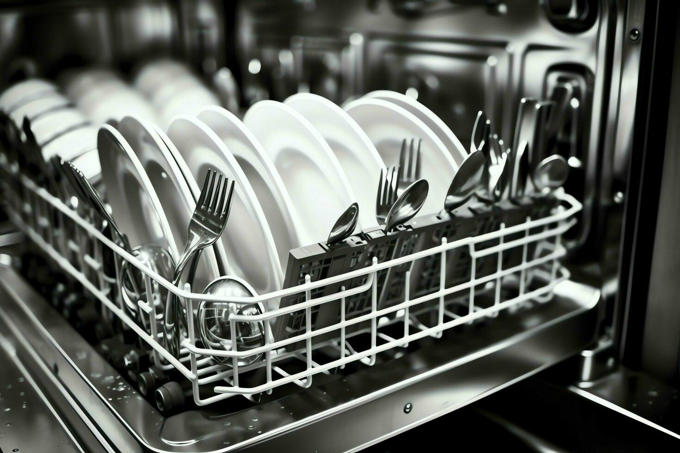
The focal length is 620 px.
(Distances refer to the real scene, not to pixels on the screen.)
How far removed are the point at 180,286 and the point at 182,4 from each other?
3.48 ft

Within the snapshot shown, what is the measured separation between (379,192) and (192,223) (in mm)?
190

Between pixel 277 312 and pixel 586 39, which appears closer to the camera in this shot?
pixel 277 312

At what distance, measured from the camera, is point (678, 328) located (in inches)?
29.8

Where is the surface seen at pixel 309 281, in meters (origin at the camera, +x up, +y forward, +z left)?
(-0.05, 0.56, 0.03)

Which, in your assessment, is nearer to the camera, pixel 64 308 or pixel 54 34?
pixel 64 308

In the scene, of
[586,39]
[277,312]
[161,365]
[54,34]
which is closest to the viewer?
[277,312]

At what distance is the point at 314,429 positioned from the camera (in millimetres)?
574

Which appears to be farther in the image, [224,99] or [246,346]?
[224,99]

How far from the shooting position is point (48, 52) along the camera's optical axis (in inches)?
53.5

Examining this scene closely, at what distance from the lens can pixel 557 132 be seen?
0.81 metres

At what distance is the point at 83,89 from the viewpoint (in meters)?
1.32

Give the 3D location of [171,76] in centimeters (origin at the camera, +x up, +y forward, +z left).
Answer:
(35, 144, 39)

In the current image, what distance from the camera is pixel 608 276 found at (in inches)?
32.0

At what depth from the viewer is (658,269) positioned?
762 millimetres

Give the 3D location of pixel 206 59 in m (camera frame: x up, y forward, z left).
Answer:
(0.42, 1.56, 0.34)

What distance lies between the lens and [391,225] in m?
0.61

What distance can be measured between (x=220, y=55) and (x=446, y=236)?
1.07 metres

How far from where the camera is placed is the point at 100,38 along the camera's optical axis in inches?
56.2

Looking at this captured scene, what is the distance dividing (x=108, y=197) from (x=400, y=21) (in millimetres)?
577

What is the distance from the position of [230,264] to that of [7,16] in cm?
92

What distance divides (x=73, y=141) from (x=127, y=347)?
0.43 metres

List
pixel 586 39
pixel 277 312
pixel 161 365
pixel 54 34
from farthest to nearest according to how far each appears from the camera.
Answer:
1. pixel 54 34
2. pixel 586 39
3. pixel 161 365
4. pixel 277 312
